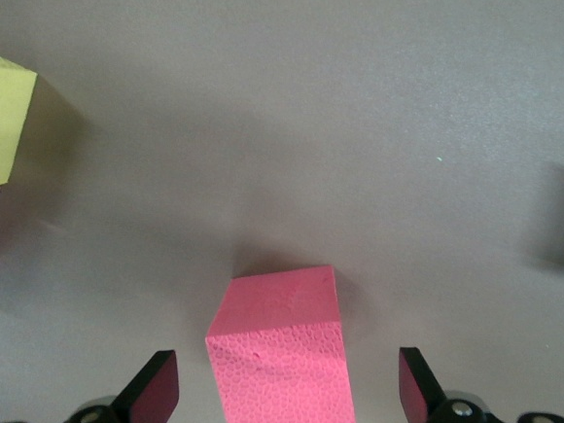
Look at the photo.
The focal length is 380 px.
Q: Which side would I find the yellow block at <17, 80> on relative to my fingers, left or right?
A: left
Q: Along the gripper's forward direction, how far do the fingertips have left to the yellow block at <17, 80>?
A: 1.2in
Q: Please tell me if, in the camera image, the end effector must shift up or down to be aimed at the yellow block at <17, 80>.
A: up
